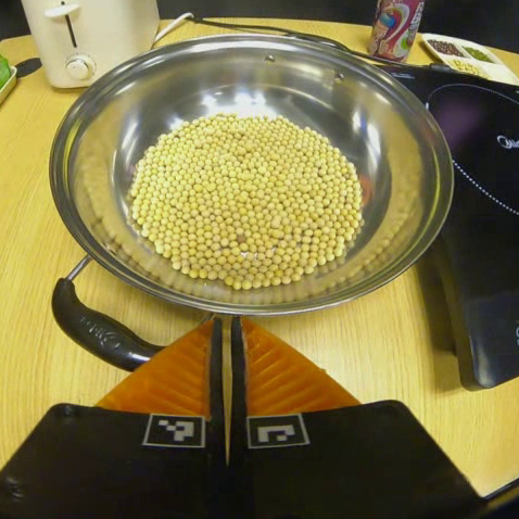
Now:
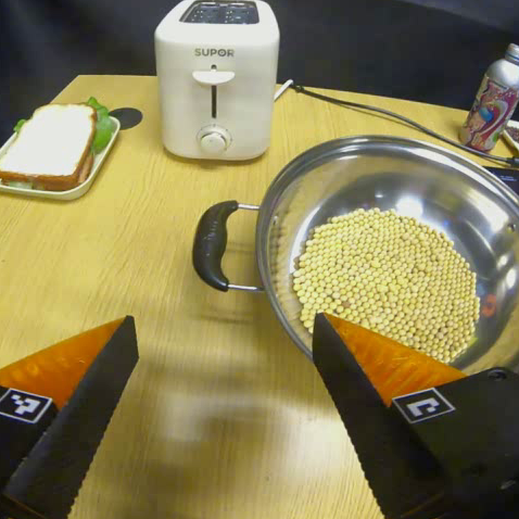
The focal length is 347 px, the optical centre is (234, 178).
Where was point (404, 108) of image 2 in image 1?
[310, 27]
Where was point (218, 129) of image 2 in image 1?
[81, 57]
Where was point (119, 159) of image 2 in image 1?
[14, 99]
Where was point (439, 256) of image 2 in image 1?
[306, 157]
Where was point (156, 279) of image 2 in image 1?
[15, 190]
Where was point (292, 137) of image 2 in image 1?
hidden
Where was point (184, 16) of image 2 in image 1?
out of view
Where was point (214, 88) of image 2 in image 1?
[68, 22]
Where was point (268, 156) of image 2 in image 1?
hidden
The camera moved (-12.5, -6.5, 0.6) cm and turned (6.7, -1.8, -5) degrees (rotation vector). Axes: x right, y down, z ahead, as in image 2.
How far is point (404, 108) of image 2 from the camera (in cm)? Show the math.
Same point in image 1: (310, 27)
Lens distortion: too large to triangulate
Estimated depth ≈ 50.1 cm
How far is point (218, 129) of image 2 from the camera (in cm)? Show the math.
Same point in image 1: (81, 57)
Lens distortion: too large to triangulate
Estimated depth ≈ 33.4 cm
